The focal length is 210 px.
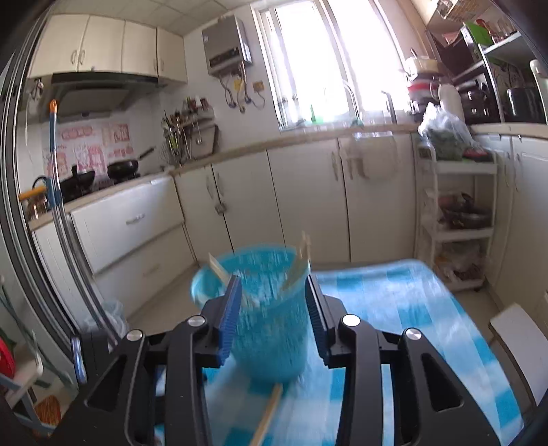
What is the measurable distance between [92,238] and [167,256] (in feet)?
1.873

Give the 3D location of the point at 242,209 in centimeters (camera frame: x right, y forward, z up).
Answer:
(-18.3, 122.4, 12.1)

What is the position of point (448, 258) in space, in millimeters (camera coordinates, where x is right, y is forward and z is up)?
(800, 710, -129)

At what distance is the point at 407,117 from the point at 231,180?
4.296 ft

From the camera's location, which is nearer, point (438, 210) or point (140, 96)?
point (438, 210)

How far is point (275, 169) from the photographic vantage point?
3.500 ft

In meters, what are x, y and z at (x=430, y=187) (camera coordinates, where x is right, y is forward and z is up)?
(0.648, 0.683, 0.175)

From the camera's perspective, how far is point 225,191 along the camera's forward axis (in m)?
1.215

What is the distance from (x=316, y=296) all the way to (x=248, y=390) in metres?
0.234

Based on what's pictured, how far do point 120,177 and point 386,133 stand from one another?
5.263 ft

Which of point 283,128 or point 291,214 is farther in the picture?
point 283,128

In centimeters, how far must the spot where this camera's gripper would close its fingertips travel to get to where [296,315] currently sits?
8.7

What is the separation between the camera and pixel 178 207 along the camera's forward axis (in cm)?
135.7

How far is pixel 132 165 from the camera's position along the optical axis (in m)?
1.202

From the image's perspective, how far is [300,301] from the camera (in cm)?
19.6

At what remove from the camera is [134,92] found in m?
1.086

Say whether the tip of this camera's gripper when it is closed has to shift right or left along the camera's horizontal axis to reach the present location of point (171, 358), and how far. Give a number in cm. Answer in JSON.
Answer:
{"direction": "left", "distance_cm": 3.5}

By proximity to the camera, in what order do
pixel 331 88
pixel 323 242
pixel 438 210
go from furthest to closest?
pixel 331 88
pixel 323 242
pixel 438 210

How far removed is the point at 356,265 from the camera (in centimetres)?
110.7

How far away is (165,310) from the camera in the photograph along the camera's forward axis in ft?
3.622

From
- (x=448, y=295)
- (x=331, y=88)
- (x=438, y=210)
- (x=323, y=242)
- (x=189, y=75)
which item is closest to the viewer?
(x=448, y=295)

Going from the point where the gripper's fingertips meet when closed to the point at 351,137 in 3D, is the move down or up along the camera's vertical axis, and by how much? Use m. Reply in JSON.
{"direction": "up", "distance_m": 0.456}

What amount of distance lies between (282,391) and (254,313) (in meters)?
0.149

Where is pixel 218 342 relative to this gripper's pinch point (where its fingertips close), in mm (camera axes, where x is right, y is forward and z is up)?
(-22, -58, -7)

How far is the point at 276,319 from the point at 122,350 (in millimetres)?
148

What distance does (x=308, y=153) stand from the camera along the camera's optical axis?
976mm

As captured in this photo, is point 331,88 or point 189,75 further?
point 189,75
